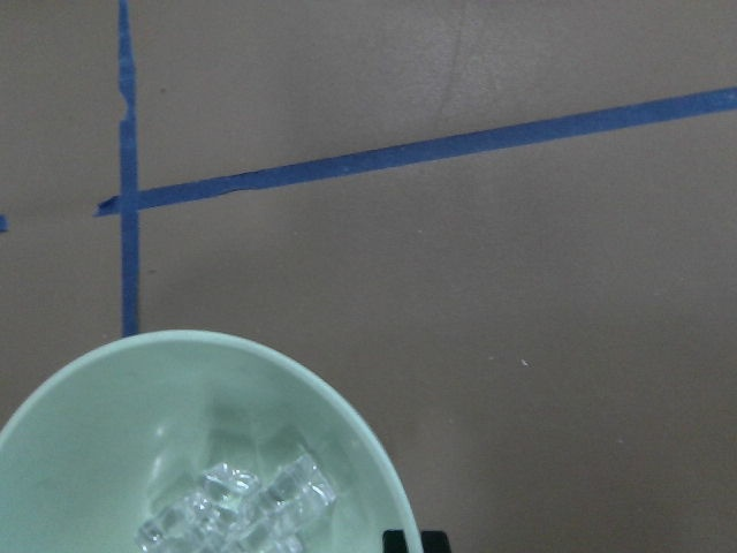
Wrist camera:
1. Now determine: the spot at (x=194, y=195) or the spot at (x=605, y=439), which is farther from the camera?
The spot at (x=194, y=195).
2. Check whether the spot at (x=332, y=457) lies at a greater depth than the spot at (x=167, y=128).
No.
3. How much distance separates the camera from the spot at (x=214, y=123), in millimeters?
270mm.
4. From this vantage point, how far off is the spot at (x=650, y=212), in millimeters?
228mm.
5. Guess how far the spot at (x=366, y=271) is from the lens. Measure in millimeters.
245mm.
